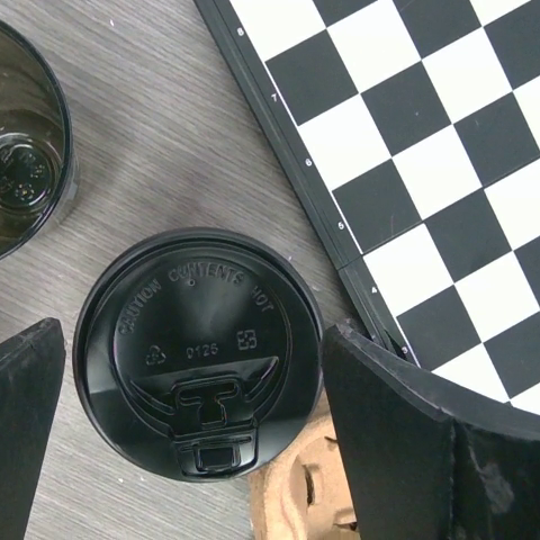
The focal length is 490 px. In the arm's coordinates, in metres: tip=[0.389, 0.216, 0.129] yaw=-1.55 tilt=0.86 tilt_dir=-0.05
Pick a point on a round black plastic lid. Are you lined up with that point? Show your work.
Round black plastic lid: pixel (198, 379)
Where the gripper would land if it went straight down: (191, 335)
Offset right in the image: about 0.002 m
Offset up in the image: about -0.012 m
Image right, in the arm's axes = (cos(yaw), sin(yaw)) = (cos(-1.55), sin(-1.55)) = (0.021, -1.000)
Image up, in the arm's axes = (-sin(yaw), cos(yaw)) = (1.000, 0.021)
Move = offset right * image right + offset up * image up = 0.002 * (0.021, -1.000) + (-0.012) * (1.000, 0.021) = (-0.012, -0.002) m
Target = tip + move = (0.389, 0.216) + (-0.012, -0.002) = (0.377, 0.214) m
Distance to move = sqrt((-0.012)^2 + (-0.002)^2) = 0.012 m
Lined up (within 0.02 m)? 0.012 < 0.02, so yes
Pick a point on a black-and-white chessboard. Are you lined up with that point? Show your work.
Black-and-white chessboard: pixel (470, 118)
Where the gripper would land if it went straight down: (191, 335)
Offset right in the image: about 0.148 m
Offset up in the image: about 0.096 m
Image right, in the arm's axes = (cos(yaw), sin(yaw)) = (cos(-1.55), sin(-1.55)) = (0.021, -1.000)
Image up, in the arm's axes = (-sin(yaw), cos(yaw)) = (1.000, 0.021)
Move = offset right * image right + offset up * image up = 0.148 * (0.021, -1.000) + 0.096 * (1.000, 0.021) = (0.099, -0.146) m
Target = tip + move = (0.389, 0.216) + (0.099, -0.146) = (0.488, 0.070) m
Distance to move = sqrt(0.099^2 + (-0.146)^2) = 0.176 m
Lined up (within 0.02 m)? 0.176 >= 0.02, so no
